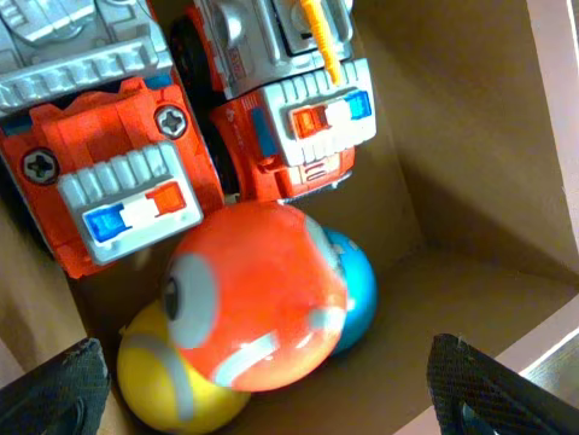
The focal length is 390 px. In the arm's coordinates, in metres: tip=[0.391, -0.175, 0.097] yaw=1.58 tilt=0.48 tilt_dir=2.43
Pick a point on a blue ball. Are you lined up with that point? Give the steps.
Blue ball: pixel (355, 264)
Spot straight below the gripper: (251, 335)
Gap right in the picture ≈ 0.059 m
Gap up in the picture ≈ 0.006 m
Picture right, in the arm's axes = (cos(yaw), sin(yaw)) = (cos(1.58), sin(1.58)) = (-0.009, 1.000)
Picture up, in the arm's axes = (-sin(yaw), cos(yaw)) = (-1.000, -0.009)
Move = gap right * picture right + gap up * picture up = 0.059 * (-0.009, 1.000) + 0.006 * (-1.000, -0.009) = (-0.007, 0.059) m
New position = tip + move = (0.391, -0.175) + (-0.007, 0.059) = (0.384, -0.116) m
Length of the move = sqrt((-0.007)^2 + 0.059^2) = 0.059 m
Lined up (within 0.02 m)? 0.059 >= 0.02, so no
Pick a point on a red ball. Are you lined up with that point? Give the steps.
Red ball: pixel (255, 297)
Spot straight below the gripper: (251, 335)
Gap right in the picture ≈ 0.001 m
Gap up in the picture ≈ 0.010 m
Picture right, in the arm's axes = (cos(yaw), sin(yaw)) = (cos(1.58), sin(1.58)) = (-0.009, 1.000)
Picture up, in the arm's axes = (-sin(yaw), cos(yaw)) = (-1.000, -0.009)
Move = gap right * picture right + gap up * picture up = 0.001 * (-0.009, 1.000) + 0.010 * (-1.000, -0.009) = (-0.010, 0.001) m
New position = tip + move = (0.391, -0.175) + (-0.010, 0.001) = (0.381, -0.174) m
Length of the move = sqrt((-0.010)^2 + 0.001^2) = 0.010 m
Lined up (within 0.02 m)? 0.010 < 0.02, so yes
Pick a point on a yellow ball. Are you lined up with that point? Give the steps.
Yellow ball: pixel (177, 402)
Spot straight below the gripper: (251, 335)
Gap right in the picture ≈ -0.016 m
Gap up in the picture ≈ -0.044 m
Picture right, in the arm's axes = (cos(yaw), sin(yaw)) = (cos(1.58), sin(1.58)) = (-0.009, 1.000)
Picture up, in the arm's axes = (-sin(yaw), cos(yaw)) = (-1.000, -0.009)
Move = gap right * picture right + gap up * picture up = -0.016 * (-0.009, 1.000) + (-0.044) * (-1.000, -0.009) = (0.044, -0.016) m
New position = tip + move = (0.391, -0.175) + (0.044, -0.016) = (0.435, -0.191) m
Length of the move = sqrt(0.044^2 + (-0.016)^2) = 0.047 m
Lined up (within 0.02 m)? 0.047 >= 0.02, so no
